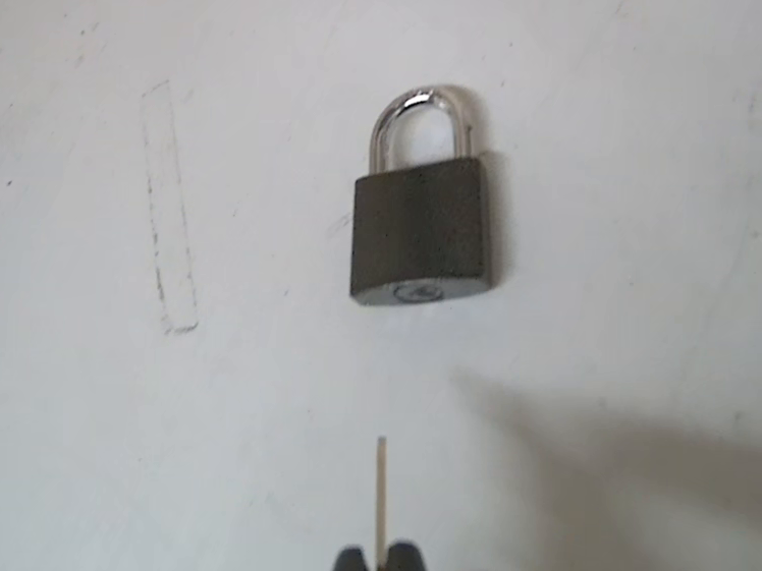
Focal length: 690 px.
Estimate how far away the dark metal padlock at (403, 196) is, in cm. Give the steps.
True size ≈ 3.1 cm
Opposite edges: (355, 199), (486, 192)
Size in the image = √((486 - 355)² + (199 - 192)²) = 131 px
Depth = focal length · true size / size in the image = 690 · 3.1 / 131 = 16.3 cm
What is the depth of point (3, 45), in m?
0.302
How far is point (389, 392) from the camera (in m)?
0.153
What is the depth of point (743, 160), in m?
0.139
